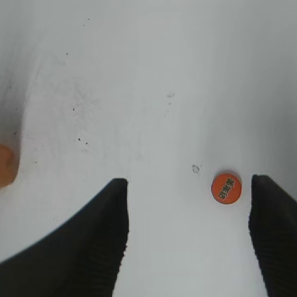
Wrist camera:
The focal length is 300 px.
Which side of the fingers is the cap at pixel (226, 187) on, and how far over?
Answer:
1.4 in to the right
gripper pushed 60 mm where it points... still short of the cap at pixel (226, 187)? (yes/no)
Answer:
yes
